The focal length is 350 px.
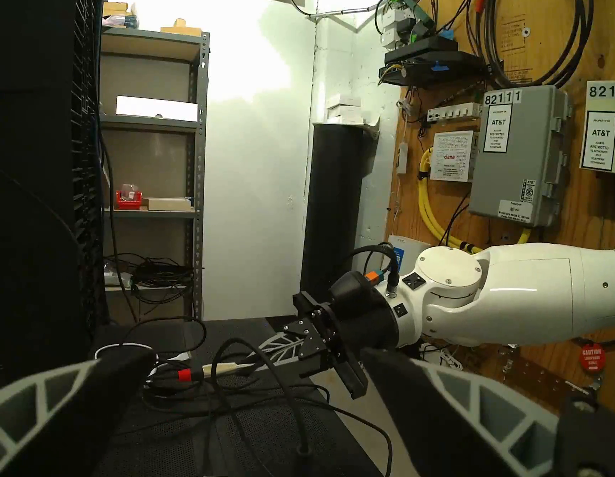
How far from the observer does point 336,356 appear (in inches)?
14.20

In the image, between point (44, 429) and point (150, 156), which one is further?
point (150, 156)

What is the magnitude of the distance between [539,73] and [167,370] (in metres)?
1.264

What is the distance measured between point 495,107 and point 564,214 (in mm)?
358

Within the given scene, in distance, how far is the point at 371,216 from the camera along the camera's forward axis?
5.911ft

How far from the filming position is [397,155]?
5.122 feet

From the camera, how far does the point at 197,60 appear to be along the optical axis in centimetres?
155.0

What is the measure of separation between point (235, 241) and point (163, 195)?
1.507 ft

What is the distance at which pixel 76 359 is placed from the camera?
1.576 ft

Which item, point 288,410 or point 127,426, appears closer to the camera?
point 127,426

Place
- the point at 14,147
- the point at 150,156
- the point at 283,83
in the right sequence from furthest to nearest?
1. the point at 283,83
2. the point at 150,156
3. the point at 14,147

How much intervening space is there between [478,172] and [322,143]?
2.848ft

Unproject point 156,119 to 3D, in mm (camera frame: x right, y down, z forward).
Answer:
(-612, -503, 1373)

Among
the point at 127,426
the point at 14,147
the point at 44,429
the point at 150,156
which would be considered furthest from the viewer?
the point at 150,156

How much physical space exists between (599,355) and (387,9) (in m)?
1.573

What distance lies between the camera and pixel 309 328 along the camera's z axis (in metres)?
0.379

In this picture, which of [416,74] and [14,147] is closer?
[14,147]

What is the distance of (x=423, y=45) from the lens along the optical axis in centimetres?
114.3

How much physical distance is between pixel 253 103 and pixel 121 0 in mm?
807

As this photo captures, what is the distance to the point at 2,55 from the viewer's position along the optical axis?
36.9 centimetres

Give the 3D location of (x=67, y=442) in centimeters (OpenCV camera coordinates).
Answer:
(-5.2, 4.5, 6.2)

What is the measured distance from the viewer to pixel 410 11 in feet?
4.568

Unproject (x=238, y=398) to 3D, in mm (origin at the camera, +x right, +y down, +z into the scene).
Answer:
(-88, 211, 435)
